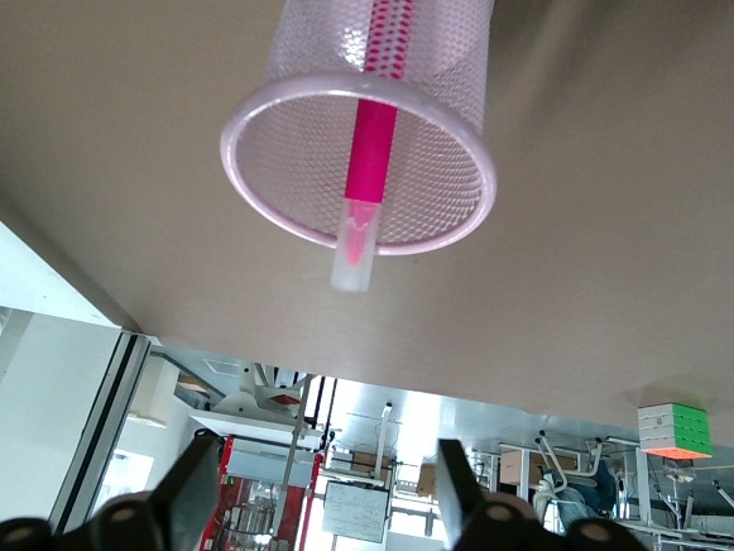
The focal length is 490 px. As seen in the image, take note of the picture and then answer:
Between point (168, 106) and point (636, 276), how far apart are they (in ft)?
1.11

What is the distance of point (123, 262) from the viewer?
50.9 centimetres

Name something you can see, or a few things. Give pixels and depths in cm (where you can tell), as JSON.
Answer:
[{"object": "pink marker", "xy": [368, 180], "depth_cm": 17.4}, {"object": "pink cup", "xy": [368, 104]}]

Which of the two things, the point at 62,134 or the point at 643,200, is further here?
the point at 62,134

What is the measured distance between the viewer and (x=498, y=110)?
234mm

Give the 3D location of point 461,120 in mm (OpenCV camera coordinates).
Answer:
(24, -39, 125)

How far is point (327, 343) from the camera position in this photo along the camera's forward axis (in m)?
0.67

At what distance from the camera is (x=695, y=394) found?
2.050 ft

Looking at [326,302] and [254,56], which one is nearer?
[254,56]

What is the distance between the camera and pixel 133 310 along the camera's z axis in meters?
0.68

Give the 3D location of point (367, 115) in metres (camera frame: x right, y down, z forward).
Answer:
(0.000, -0.056, 0.170)

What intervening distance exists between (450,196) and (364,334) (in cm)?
43.3

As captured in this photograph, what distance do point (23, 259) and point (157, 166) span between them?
0.32m

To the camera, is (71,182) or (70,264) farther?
(70,264)

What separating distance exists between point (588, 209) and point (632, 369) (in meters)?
0.36

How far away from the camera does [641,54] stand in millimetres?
196

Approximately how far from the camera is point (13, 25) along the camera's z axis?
23.2cm

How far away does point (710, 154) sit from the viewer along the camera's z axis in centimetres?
24.1
